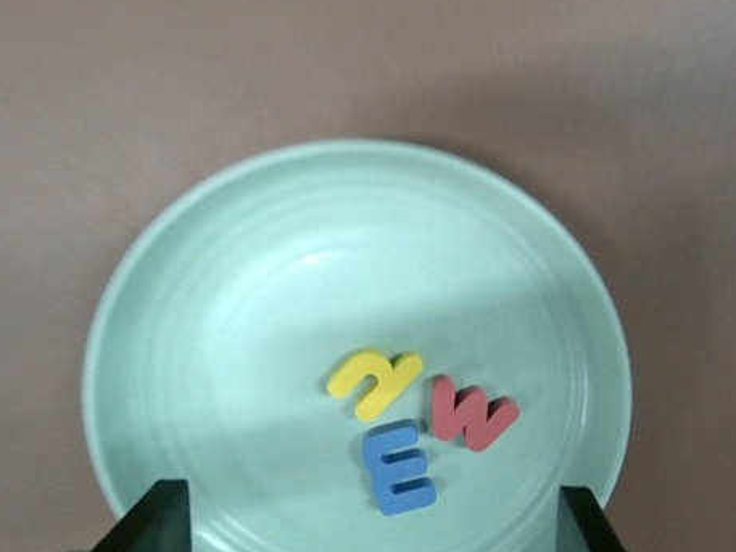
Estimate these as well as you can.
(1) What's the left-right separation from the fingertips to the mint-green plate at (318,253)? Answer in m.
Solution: left by 0.027
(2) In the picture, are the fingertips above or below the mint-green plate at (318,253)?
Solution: below
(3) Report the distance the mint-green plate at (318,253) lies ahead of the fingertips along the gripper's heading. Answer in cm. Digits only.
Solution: 8.1
